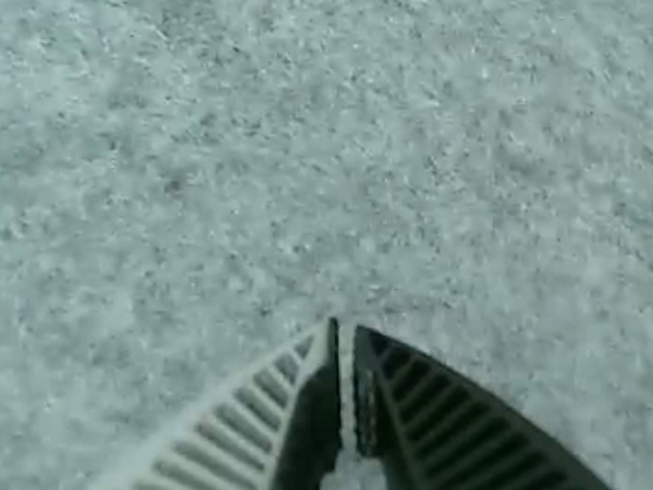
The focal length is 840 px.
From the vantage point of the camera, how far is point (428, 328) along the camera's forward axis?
15.4 centimetres

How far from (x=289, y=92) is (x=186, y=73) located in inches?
0.72

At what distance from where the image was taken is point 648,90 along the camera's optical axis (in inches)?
7.03

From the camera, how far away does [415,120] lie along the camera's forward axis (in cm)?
16.1

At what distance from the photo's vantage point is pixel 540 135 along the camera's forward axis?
6.64 inches

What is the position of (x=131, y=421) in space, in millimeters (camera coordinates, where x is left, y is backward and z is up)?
(33, -150, -30)

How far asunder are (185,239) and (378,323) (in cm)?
3.7

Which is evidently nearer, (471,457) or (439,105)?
(471,457)

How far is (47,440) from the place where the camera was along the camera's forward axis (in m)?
0.146

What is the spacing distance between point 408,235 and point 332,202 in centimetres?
1.6

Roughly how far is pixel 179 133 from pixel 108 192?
18mm

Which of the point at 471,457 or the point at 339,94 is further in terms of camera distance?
the point at 339,94

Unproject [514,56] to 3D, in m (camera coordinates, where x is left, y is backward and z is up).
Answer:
(-0.039, -0.170, 0.039)

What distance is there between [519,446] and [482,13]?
0.094m

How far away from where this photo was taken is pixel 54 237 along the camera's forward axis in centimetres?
15.3

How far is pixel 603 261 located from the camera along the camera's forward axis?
170mm

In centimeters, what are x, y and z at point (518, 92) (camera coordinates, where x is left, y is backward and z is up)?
(-3.9, -16.9, 3.1)

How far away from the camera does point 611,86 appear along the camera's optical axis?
17.6 centimetres

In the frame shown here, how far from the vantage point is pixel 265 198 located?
15.0cm
